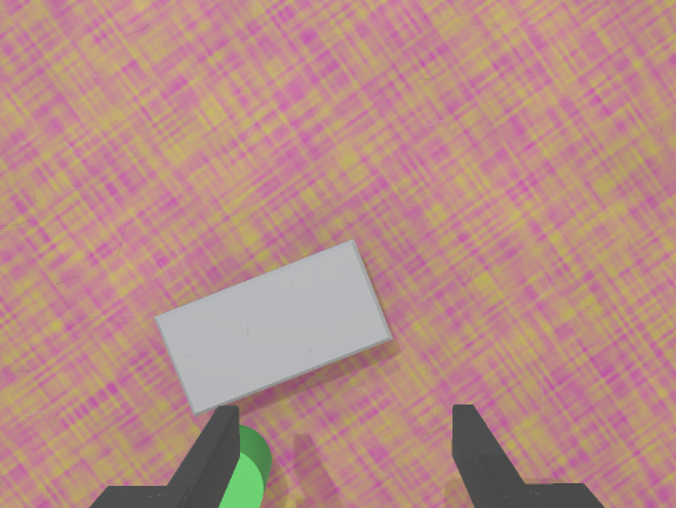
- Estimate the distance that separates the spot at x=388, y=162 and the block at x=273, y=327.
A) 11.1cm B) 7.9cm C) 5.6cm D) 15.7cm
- B
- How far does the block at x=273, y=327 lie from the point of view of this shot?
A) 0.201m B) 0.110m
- A
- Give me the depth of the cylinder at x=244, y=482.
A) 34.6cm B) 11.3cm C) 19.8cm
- C
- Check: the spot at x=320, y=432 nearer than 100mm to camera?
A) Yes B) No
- B
